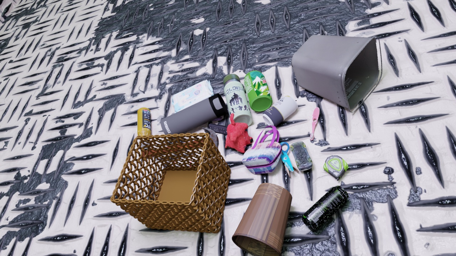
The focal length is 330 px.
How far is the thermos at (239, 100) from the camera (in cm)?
121.4
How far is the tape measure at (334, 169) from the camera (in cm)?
95.3
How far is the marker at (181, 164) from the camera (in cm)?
114.3
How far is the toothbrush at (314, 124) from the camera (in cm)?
107.7
